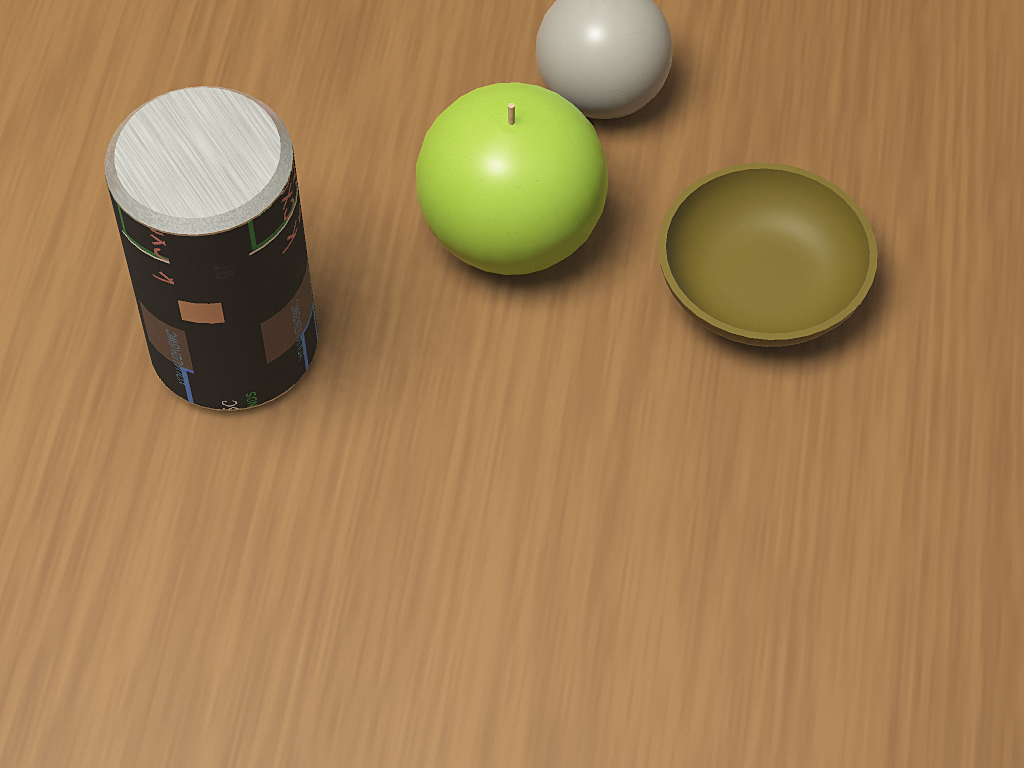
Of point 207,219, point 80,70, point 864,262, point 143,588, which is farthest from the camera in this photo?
point 80,70

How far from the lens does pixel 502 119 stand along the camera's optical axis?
0.871m

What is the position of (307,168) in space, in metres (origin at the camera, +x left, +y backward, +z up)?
(0.085, -0.947, 0.089)

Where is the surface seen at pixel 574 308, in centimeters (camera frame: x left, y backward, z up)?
(-2.5, -90.8, 3.0)

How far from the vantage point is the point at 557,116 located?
87.6 cm

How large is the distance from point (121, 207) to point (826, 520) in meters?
0.285

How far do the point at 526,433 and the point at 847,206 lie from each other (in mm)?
159

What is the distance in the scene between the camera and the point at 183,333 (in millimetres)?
836

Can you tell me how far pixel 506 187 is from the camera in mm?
863

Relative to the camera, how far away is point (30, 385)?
0.889m

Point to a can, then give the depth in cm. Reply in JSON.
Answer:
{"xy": [215, 245], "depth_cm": 78.9}

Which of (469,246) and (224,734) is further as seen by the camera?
(469,246)

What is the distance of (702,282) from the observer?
90.9 cm

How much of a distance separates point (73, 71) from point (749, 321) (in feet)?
1.019

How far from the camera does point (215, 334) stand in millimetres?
834

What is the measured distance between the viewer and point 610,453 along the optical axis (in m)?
0.872

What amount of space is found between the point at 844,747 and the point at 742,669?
46 millimetres

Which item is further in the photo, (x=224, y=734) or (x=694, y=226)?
(x=694, y=226)
